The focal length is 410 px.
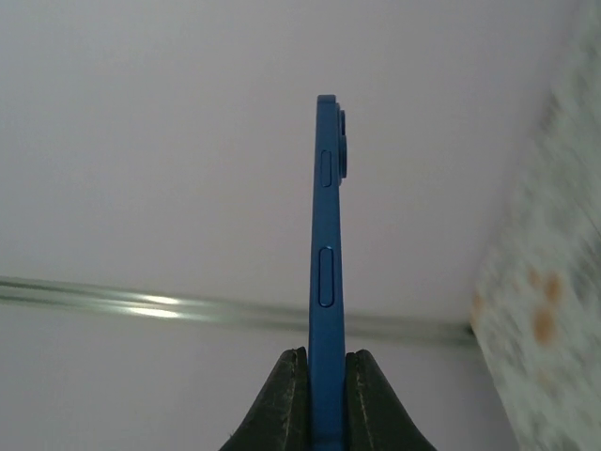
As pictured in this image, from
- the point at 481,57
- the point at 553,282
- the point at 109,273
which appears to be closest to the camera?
the point at 553,282

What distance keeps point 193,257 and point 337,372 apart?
0.531 m

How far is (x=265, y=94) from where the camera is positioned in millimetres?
462

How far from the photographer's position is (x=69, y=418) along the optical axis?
475 millimetres

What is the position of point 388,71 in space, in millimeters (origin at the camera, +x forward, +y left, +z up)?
(441, -97, 168)

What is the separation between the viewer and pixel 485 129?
46.6 centimetres

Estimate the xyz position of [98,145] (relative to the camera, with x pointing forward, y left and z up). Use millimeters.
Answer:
(504, 246, 98)

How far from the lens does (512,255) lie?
0.480m

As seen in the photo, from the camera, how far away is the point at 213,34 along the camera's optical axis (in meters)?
0.431

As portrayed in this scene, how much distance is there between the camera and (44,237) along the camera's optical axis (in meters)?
0.584

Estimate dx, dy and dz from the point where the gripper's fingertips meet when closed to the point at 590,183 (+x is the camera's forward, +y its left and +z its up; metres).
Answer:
(0.258, -0.256, 0.072)

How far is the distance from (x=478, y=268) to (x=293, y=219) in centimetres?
27.3

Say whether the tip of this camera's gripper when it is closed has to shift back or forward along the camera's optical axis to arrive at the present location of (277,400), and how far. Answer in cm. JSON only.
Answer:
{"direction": "back", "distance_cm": 2.8}

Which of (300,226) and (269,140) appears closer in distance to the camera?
(269,140)

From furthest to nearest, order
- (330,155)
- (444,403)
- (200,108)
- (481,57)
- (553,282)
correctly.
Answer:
(444,403) > (200,108) > (481,57) > (553,282) > (330,155)

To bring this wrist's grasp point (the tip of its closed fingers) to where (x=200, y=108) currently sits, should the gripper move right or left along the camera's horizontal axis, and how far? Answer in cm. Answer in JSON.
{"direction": "left", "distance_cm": 12.1}

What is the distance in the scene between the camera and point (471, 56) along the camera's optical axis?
427mm

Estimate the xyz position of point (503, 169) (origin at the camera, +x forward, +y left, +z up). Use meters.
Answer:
(0.489, -0.251, 0.069)

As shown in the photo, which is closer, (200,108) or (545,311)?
(545,311)

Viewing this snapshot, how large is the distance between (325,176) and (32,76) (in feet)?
1.571

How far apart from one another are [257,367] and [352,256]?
19.9 cm

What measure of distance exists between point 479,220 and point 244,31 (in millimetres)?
370

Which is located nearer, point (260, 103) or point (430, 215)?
point (260, 103)

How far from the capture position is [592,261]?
1.119 feet

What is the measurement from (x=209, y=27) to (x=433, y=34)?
9.23 inches

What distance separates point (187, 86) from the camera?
461mm

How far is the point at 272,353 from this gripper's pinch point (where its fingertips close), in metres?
0.506
